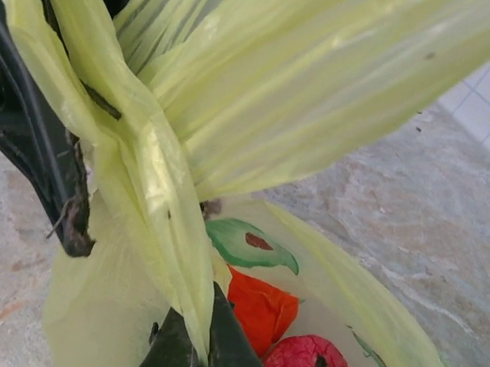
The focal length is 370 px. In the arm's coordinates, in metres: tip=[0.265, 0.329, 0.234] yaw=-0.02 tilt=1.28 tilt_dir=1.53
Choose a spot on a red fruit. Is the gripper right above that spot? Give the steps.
Red fruit: at (305, 364)
Spot straight below the gripper: (200, 302)
Error right in the picture ~ 0.086 m
Error up in the picture ~ 0.045 m (as if seen from straight overhead; perspective puts the point's pixel below the landing spot)
Picture right, in the arm's axes = (cos(yaw), sin(yaw)) = (cos(-0.02), sin(-0.02)) = (1.000, -0.020)
Picture up, in the arm's axes = (-sin(yaw), cos(yaw)) = (0.020, 1.000)
Move = error right * picture right + error up * picture up = 0.086 * (1.000, -0.020) + 0.045 * (0.020, 1.000) = (0.087, 0.043) m
Target = tip + move = (0.265, 0.329) + (0.087, 0.043) = (0.352, 0.372) m
Length of the move = sqrt(0.087**2 + 0.043**2) = 0.097 m
Lined up (within 0.02 m)? 0.097 >= 0.02, so no
